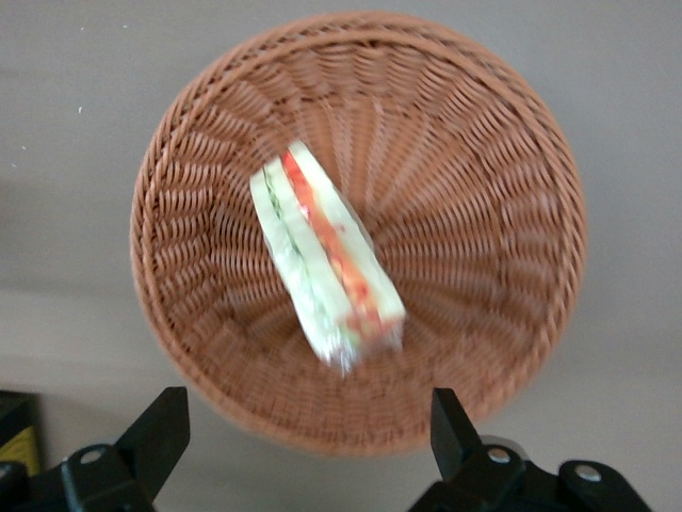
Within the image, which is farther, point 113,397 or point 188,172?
point 113,397

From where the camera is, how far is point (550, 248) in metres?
0.27

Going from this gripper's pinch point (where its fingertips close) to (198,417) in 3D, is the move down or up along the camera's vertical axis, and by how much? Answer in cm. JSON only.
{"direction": "down", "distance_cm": 8.6}

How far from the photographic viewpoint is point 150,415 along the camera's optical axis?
4.94 inches

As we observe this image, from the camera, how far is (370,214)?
11.96 inches

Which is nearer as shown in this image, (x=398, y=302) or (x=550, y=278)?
(x=398, y=302)

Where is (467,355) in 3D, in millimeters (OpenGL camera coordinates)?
(93, -71, -313)

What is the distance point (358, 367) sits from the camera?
33.5cm

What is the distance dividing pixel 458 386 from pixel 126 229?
0.930ft

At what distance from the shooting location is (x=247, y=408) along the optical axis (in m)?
0.30

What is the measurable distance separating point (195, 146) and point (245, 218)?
0.194 ft

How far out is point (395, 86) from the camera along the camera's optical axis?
275 millimetres

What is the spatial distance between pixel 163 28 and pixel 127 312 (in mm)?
219

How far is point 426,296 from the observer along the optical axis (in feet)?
1.03

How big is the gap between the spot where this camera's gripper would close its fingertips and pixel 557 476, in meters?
0.09

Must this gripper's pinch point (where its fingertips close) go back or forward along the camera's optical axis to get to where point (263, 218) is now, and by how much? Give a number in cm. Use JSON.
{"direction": "forward", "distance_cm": 8.8}

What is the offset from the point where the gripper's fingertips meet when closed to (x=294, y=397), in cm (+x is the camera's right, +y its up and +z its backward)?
(-2.6, -5.2, -15.5)

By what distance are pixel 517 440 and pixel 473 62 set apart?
11.96 inches

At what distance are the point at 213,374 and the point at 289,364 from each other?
6.0 centimetres

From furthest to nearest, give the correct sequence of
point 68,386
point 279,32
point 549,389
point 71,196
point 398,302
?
1. point 68,386
2. point 549,389
3. point 71,196
4. point 279,32
5. point 398,302

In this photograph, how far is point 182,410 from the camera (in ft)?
0.47

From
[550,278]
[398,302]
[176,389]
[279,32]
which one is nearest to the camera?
[176,389]

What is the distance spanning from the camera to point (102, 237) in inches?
12.88

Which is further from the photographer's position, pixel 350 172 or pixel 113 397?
pixel 113 397

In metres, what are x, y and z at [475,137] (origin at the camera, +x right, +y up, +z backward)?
(0.089, 0.084, -0.280)

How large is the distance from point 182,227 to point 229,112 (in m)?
0.09

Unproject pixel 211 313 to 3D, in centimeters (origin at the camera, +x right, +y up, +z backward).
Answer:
(-10.1, -3.9, -31.5)
